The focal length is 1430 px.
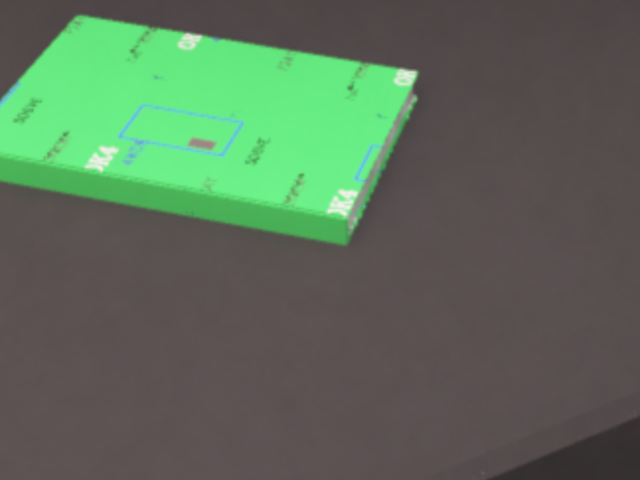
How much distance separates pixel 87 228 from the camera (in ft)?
2.05

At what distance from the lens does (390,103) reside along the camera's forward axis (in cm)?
67.3

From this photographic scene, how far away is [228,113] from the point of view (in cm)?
66.7

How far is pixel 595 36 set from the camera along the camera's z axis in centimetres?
75.0

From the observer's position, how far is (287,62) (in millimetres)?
702

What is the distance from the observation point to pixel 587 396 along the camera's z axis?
1.768ft

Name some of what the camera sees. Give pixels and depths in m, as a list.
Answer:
- book (198, 129): 0.657 m
